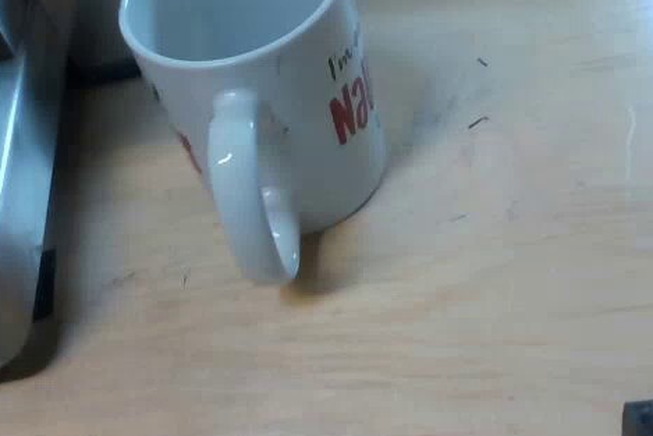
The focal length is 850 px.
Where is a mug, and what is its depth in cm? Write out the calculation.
Position in the image: (311, 139)
Edges: (172, 123), (370, 82)
Apparent size = sqrt((370 - 172)^2 + (123 - 82)^2) = 202 px
Physical size ≈ 7.5 cm
Distance from the camera = focal length * physical size / apparent size = 850 * 7.5 / 202 = 31.6 cm
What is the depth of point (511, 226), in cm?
33.2
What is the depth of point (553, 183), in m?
0.34
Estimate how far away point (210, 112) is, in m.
0.29
